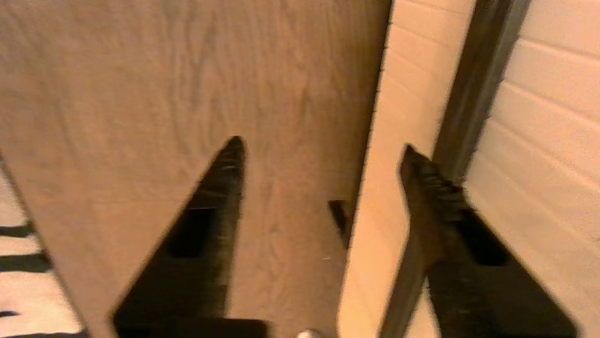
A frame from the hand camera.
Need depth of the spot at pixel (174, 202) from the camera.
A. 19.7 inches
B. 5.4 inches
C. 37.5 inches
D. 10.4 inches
A
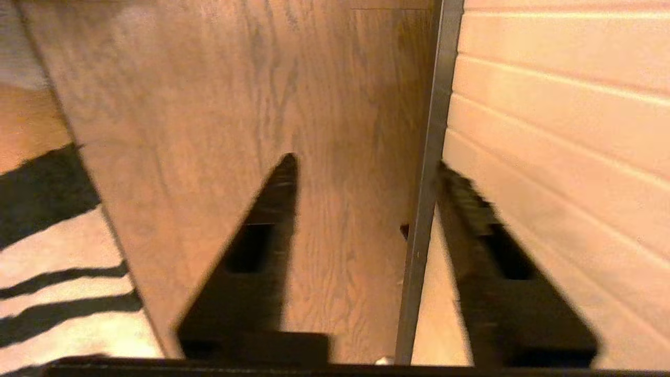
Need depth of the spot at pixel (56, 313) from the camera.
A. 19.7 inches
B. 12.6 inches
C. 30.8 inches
A
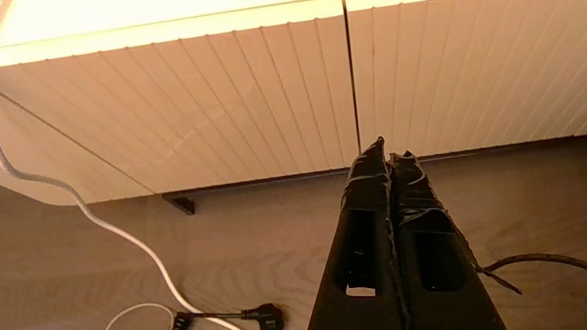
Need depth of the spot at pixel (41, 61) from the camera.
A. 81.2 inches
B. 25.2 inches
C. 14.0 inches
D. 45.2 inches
C
